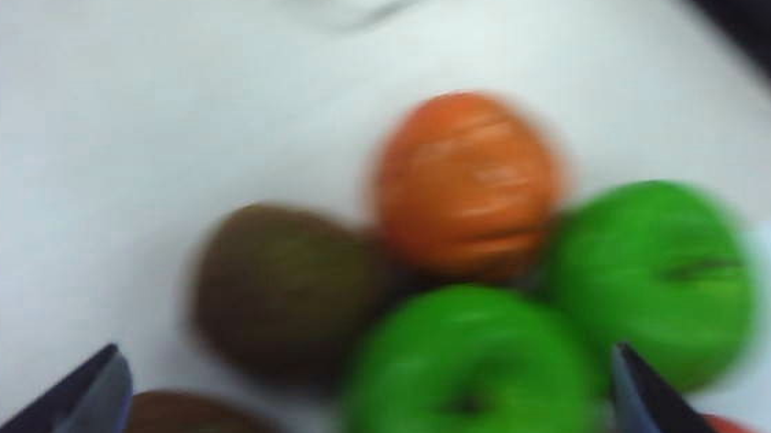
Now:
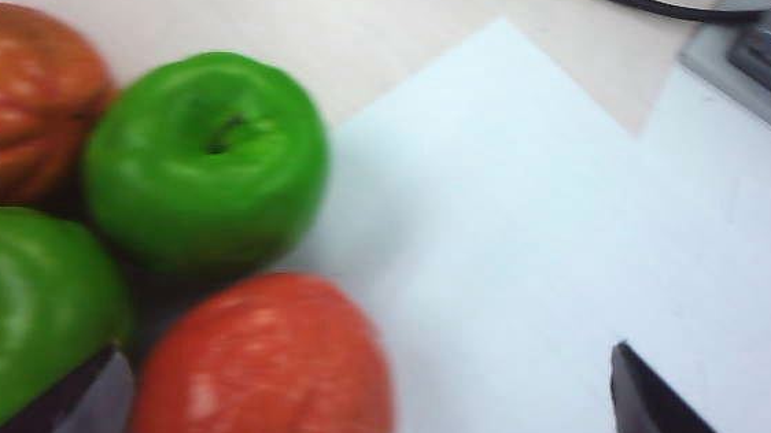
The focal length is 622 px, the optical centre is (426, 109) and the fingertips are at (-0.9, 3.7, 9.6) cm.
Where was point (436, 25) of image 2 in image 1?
out of view
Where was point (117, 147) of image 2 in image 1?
[596, 256]
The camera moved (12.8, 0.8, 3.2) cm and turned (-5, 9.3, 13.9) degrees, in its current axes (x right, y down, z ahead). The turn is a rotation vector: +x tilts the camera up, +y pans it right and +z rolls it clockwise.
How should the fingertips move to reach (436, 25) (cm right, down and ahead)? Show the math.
Match in image 1: out of view, so can't triangulate
Estimated depth ≈ 31.9 cm
Right of the camera = (x − centre x) × depth / focal length = (436 − 426) × 31.9 / 622 = 0.5 cm
Down from the camera = (y − centre y) × depth / focal length = (25 − 109) × 31.9 / 622 = -4.3 cm
Offset = (right, down, depth) − fingertips = (0.5, -4.3, 31.9) − (-0.9, 3.7, 9.6) = (1.4, -8.0, 22.3) cm
Between the fingers? no
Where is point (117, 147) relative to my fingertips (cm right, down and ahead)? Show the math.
Match in image 1: (596, 256)
Lens distortion: small
Corrected for the turn = (596, 256) rotated by (5, -9.3, -13.9) degrees = (513, 165)
Parallax in x = 513 − 117 = 396 px
Pixels from centre = 513 − 426 = 87 px
Depth = (focal length × move right − pixels from centre × move ahead) / parallax = (622 × 12.8 − 87 × 3.2) / 396 = (7961.6 − 278.4) / 396 = 7683.2 / 396 = 19.4 cm
Right of the camera = (x − centre x) × depth / focal length = (117 − 426) × 19.4 / 622 = -9.6 cm
Down from the camera = (y − centre y) × depth / focal length = (147 − 109) × 19.4 / 622 = 1.2 cm
Offset = (right, down, depth) − fingertips = (-9.6, 1.2, 19.4) − (-0.9, 3.7, 9.6) = (-8.7, -2.5, 9.8) cm
Between the fingers? no
